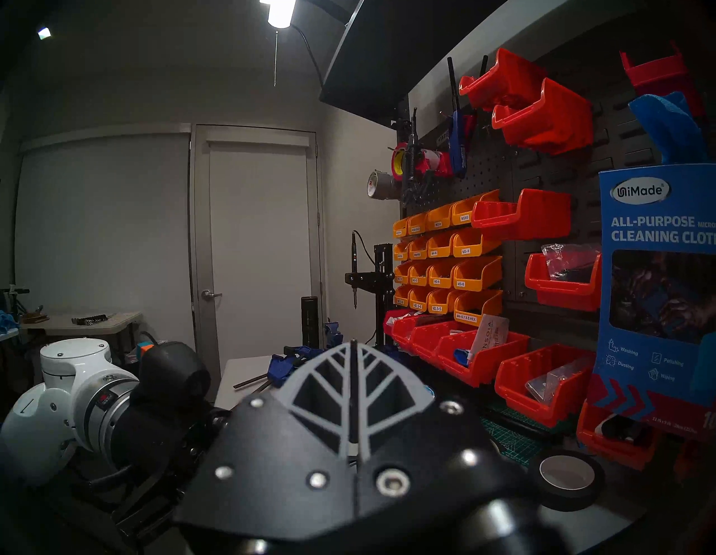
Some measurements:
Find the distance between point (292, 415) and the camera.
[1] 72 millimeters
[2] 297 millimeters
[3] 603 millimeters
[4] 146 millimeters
[1]
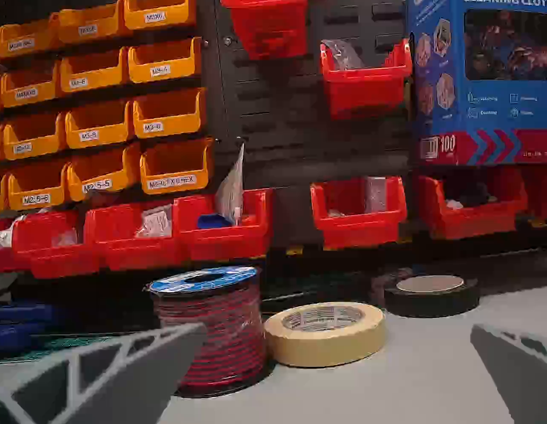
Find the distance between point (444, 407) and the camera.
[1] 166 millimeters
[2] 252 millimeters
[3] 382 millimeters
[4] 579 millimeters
[2]
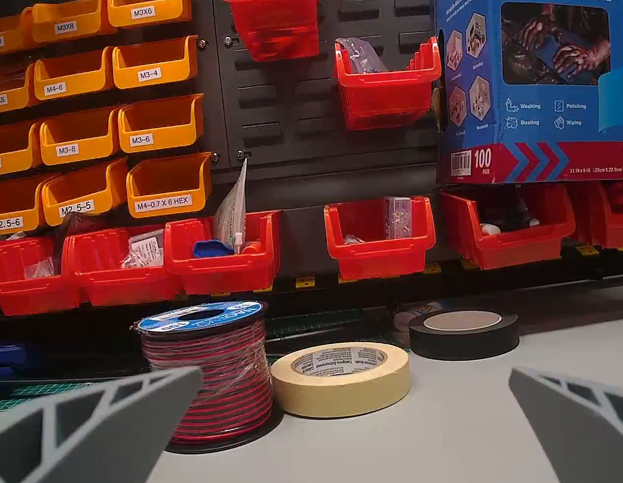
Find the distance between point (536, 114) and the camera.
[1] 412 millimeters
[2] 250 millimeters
[1]
